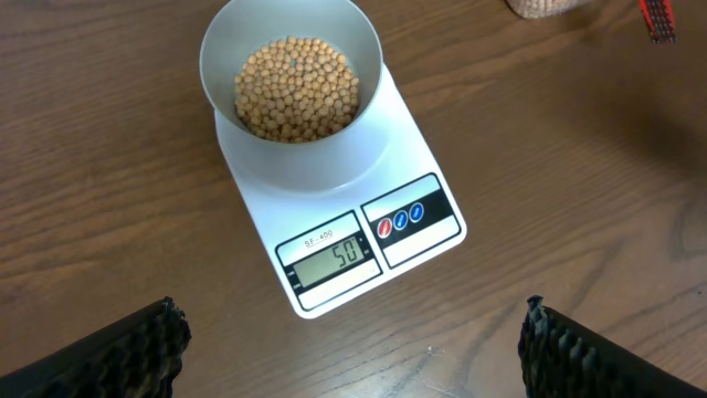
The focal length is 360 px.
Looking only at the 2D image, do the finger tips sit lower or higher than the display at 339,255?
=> Lower.
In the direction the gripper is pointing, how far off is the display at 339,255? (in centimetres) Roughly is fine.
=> 16 centimetres.
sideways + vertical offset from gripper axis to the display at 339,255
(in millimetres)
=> Left: 12 millimetres; down: 90 millimetres.
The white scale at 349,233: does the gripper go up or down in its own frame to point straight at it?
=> Down.
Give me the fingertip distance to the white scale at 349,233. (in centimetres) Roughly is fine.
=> 19 centimetres.
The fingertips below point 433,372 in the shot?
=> No.
